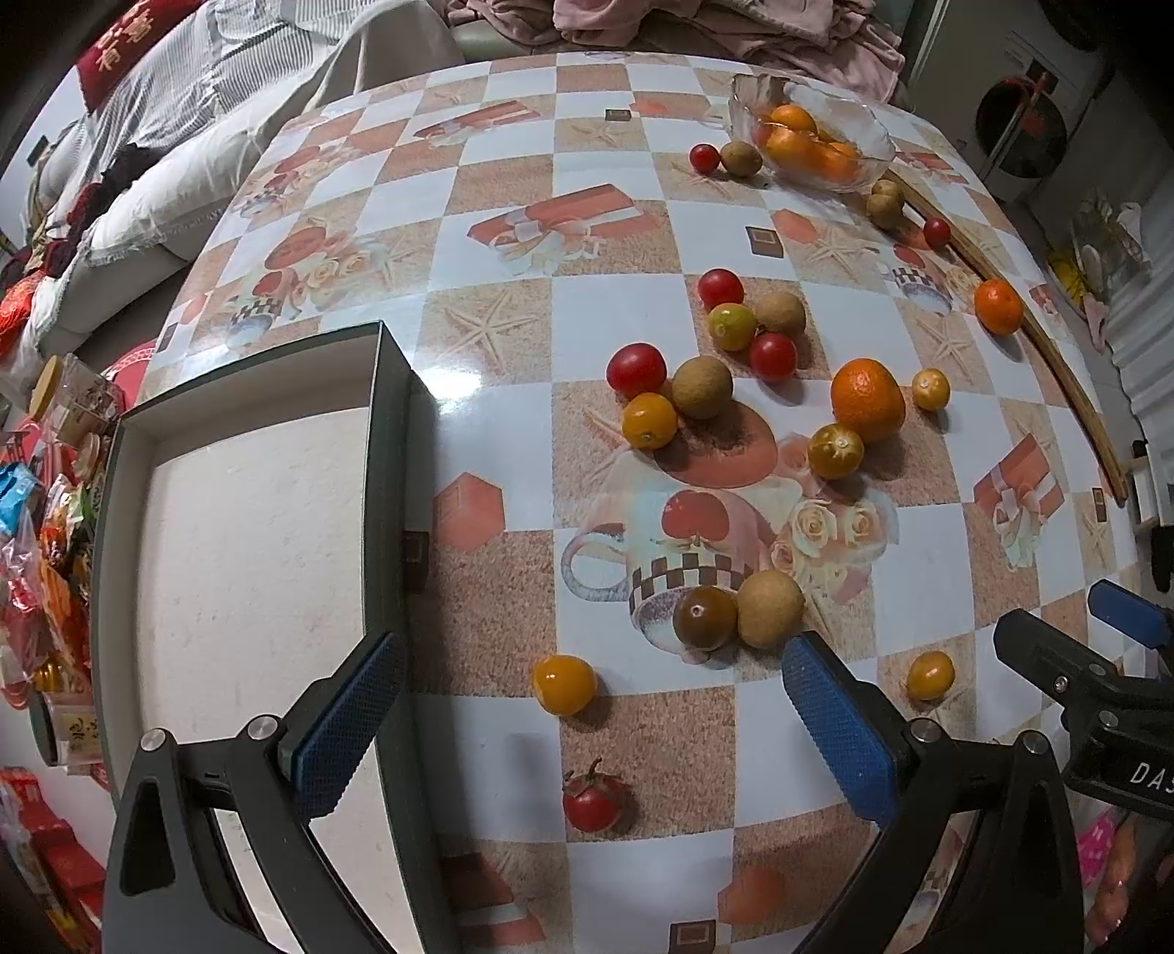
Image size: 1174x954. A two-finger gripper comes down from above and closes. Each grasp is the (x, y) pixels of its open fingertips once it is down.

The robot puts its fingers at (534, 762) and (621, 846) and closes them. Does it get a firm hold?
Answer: Yes

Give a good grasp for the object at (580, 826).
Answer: [[534, 793], [652, 796]]

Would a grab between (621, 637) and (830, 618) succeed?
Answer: Yes

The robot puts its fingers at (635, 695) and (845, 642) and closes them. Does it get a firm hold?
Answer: No

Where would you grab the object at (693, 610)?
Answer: [[731, 545], [732, 677]]

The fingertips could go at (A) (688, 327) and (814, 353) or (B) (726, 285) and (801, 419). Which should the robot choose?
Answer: A

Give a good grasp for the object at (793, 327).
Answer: [[686, 335], [816, 340]]

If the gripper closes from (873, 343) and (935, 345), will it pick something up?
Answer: No

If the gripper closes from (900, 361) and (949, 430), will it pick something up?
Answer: Yes

